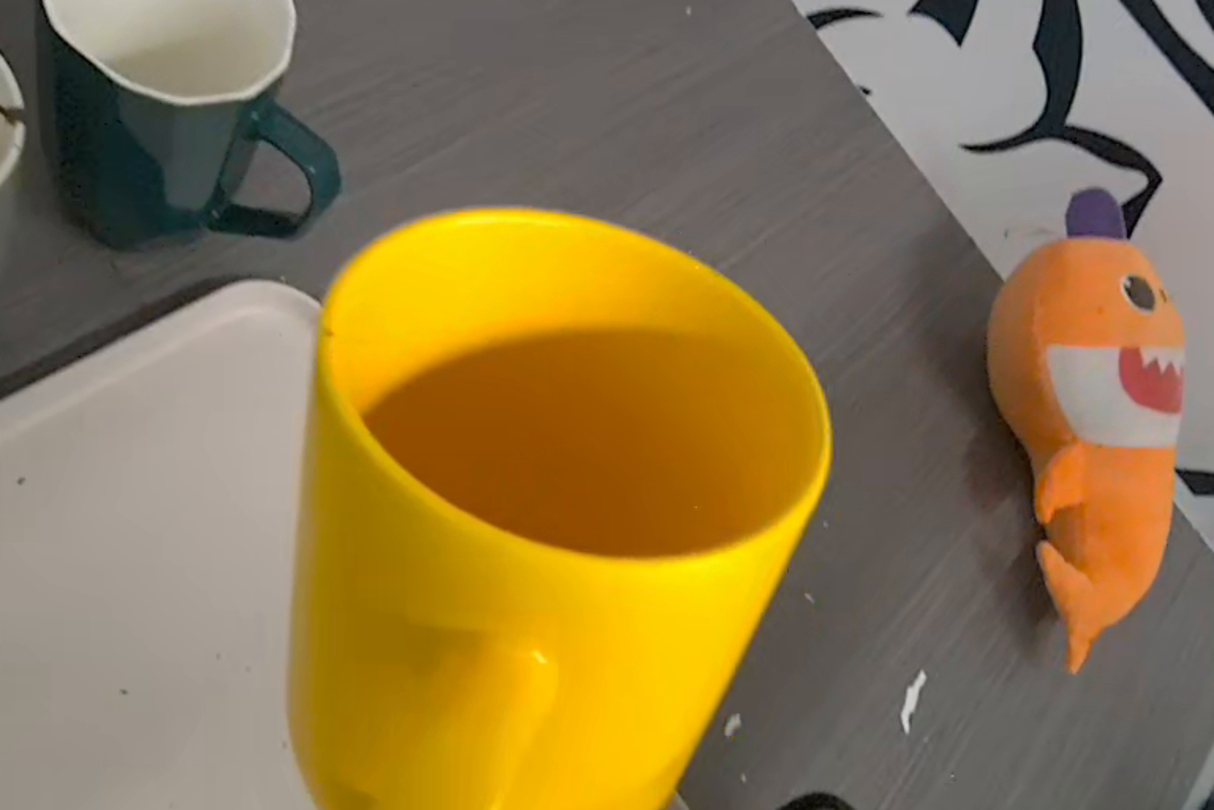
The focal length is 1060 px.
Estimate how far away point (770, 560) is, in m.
0.15
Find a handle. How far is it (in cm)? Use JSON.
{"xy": [271, 119], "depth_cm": 38.1}
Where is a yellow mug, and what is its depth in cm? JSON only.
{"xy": [596, 613], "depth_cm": 13.8}
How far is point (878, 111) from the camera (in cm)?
78.5
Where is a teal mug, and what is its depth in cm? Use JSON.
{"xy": [165, 34], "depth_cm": 40.7}
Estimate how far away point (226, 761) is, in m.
0.39
